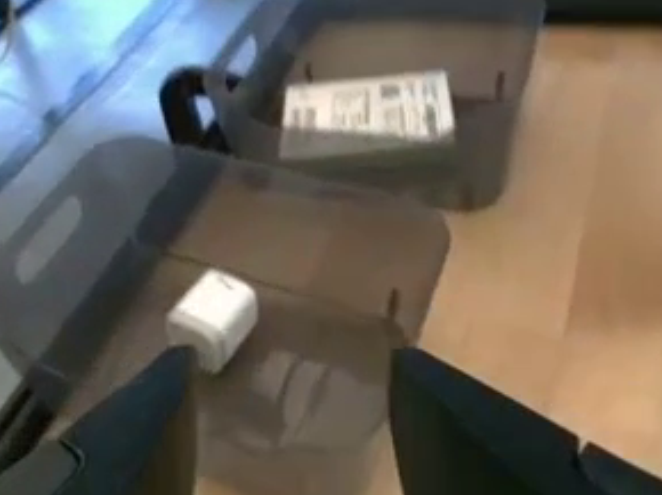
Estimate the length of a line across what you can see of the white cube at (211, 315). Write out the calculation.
Real size ≈ 3.8 cm
Edges: (185, 294), (244, 341)
Apparent size = √((244 - 185)² + (341 - 294)²) = 75 px
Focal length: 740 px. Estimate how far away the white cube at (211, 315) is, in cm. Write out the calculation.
Distance = focal length × real size / apparent size = 740 × 3.8 / 75 = 37.5 cm
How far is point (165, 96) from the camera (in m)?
0.55
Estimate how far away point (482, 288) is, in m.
0.41
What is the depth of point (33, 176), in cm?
215.4
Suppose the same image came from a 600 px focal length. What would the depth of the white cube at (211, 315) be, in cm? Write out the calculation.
Distance = focal length × real size / apparent size = 600 × 3.8 / 75 = 30.4 cm
